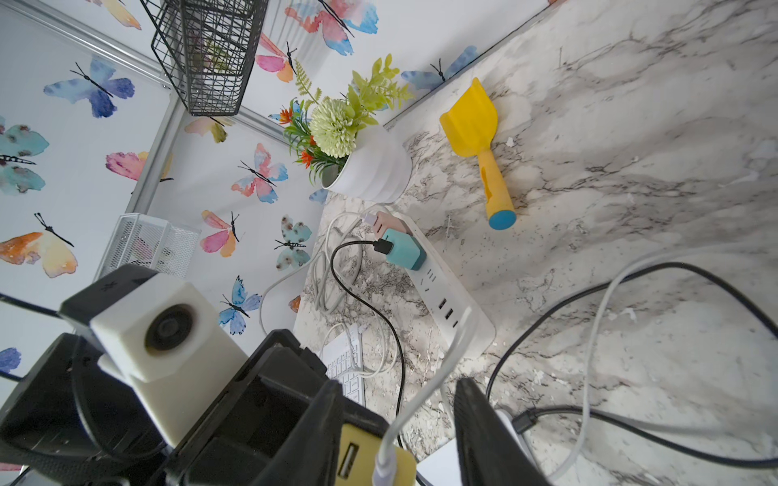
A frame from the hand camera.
Query: What are the components, in cm, of the vector that starts at the fingertips and ends at the yellow shovel? Use camera axes x right, y down, z forward.
Result: [10.2, -19.7, 26.5]
Query: With axes x right, y down, z forward, give the vector in cm that goes from the camera to the white power strip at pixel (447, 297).
Result: [6.0, 5.6, 28.8]
Query: I'm trying to figure out where the teal charger is compared to the tips of the gripper fingers. Can you give me x, y, z in cm? The axes follow the camera: x right, y down, z forward.
Result: [1.8, -3.7, 22.2]
